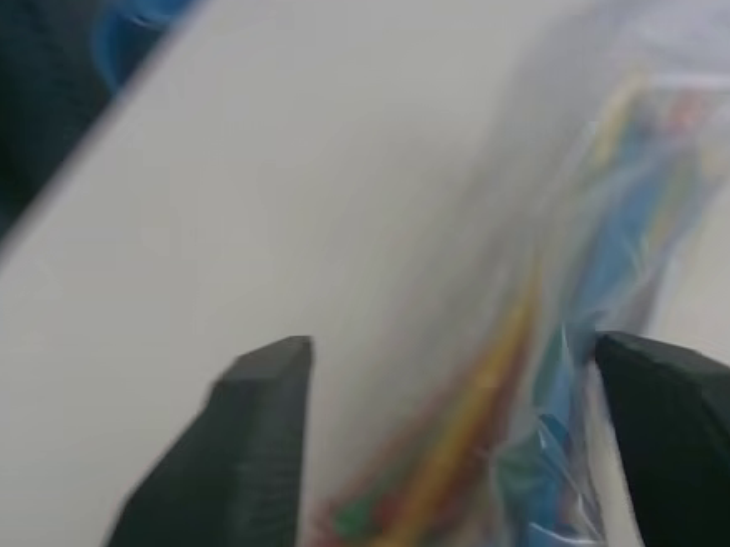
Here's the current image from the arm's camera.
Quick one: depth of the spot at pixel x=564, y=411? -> 9.5cm
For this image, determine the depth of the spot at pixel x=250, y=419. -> 7.2cm
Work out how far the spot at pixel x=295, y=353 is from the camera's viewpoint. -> 8.9cm
